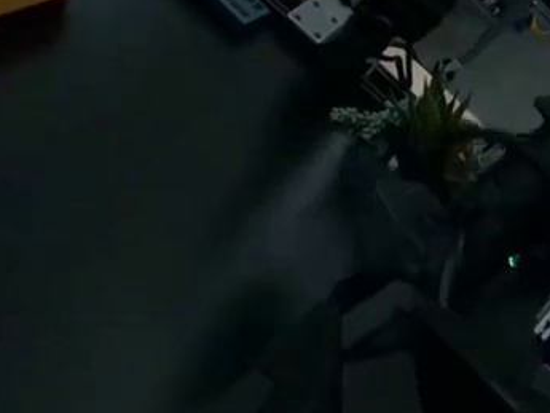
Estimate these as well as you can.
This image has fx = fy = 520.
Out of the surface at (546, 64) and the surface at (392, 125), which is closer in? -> the surface at (392, 125)
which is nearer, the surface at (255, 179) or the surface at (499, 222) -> the surface at (499, 222)
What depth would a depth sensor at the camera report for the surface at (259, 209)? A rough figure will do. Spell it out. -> four hundred fifty-one millimetres
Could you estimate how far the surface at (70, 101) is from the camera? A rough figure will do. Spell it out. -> four hundred twenty-one millimetres
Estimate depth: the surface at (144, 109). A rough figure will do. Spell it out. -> four hundred fifty-one millimetres
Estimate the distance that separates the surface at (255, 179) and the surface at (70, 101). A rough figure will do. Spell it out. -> one hundred fifty-nine millimetres
